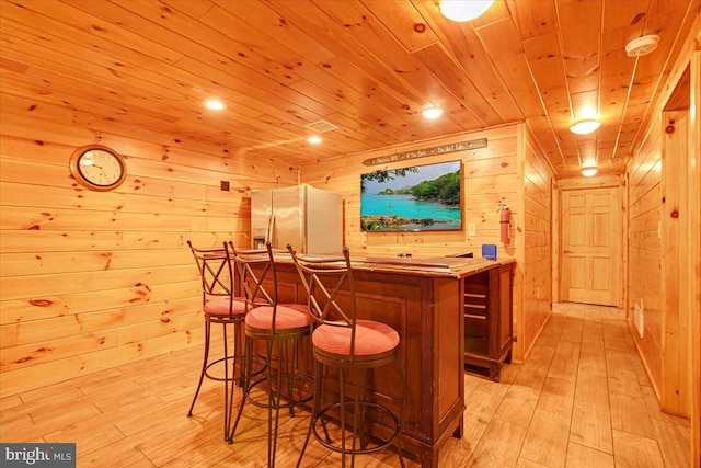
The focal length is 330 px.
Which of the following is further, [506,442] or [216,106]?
[216,106]

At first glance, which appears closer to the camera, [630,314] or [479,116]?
[479,116]

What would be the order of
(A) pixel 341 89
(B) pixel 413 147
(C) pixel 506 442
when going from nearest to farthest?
(C) pixel 506 442
(A) pixel 341 89
(B) pixel 413 147

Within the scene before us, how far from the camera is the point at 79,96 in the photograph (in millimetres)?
2607

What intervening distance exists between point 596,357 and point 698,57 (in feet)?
9.34

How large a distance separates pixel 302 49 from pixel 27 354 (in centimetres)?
324

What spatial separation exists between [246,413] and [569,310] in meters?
5.39

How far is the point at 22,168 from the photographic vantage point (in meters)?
2.67

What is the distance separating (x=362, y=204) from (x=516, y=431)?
289cm

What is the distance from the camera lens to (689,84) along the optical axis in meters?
1.93

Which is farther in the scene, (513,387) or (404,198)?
(404,198)

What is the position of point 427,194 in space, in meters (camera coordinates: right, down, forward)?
(0.87, -0.44, 3.70)

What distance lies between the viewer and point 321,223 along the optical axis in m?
4.02

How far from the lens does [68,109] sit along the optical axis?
9.36 feet

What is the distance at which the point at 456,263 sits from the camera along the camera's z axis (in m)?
1.80

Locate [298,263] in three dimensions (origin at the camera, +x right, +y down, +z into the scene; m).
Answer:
(-0.25, 0.14, 1.55)

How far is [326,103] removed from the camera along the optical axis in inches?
108

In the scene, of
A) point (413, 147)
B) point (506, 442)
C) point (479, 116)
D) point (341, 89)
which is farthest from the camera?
point (413, 147)

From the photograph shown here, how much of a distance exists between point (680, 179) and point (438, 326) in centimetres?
193

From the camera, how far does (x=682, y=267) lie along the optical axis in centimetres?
205

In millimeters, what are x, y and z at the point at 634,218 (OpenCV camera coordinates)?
(3326, -179, 3836)

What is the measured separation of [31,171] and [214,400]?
7.91 feet

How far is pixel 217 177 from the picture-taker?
399 centimetres
